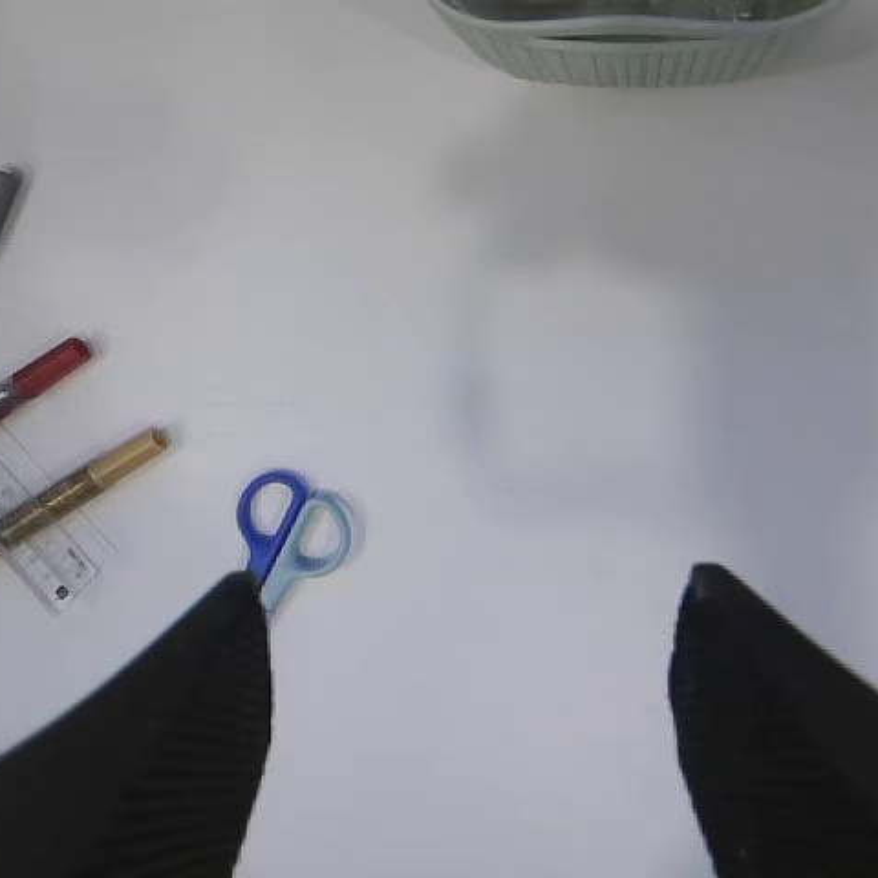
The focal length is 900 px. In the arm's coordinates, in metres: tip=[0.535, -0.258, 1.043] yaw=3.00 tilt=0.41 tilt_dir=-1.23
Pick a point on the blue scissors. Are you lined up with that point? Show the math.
Blue scissors: at (280, 562)
Where the gripper would land: (574, 424)
Error right in the image ≈ -0.125 m
Error up in the image ≈ -0.060 m
Image right, in the arm's axes = (cos(yaw), sin(yaw)) = (cos(3.00), sin(3.00)) = (-0.990, 0.141)
Image up, in the arm's axes = (-sin(yaw), cos(yaw)) = (-0.141, -0.990)
Move = error right * image right + error up * image up = -0.125 * (-0.990, 0.141) + (-0.060) * (-0.141, -0.990) = (0.132, 0.042) m
Target = tip + move = (0.535, -0.258) + (0.132, 0.042) = (0.667, -0.216) m
Distance to move = sqrt(0.132^2 + 0.042^2) = 0.139 m
Lined up (within 0.02 m)? 0.139 >= 0.02, so no
